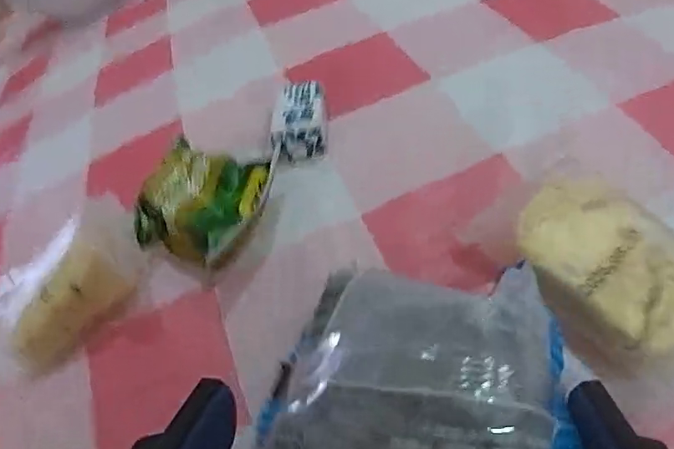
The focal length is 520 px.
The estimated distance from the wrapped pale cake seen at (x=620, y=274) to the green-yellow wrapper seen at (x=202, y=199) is 13cm.
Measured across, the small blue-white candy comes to 2cm.
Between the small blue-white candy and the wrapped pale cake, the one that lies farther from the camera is the small blue-white candy.
